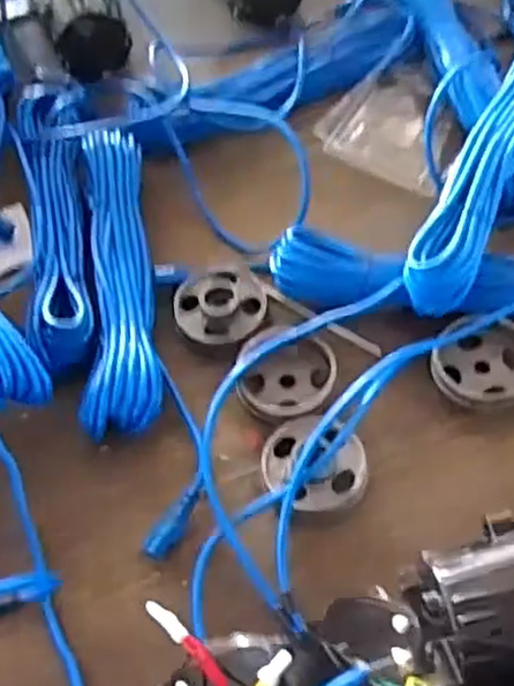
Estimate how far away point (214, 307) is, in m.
0.764
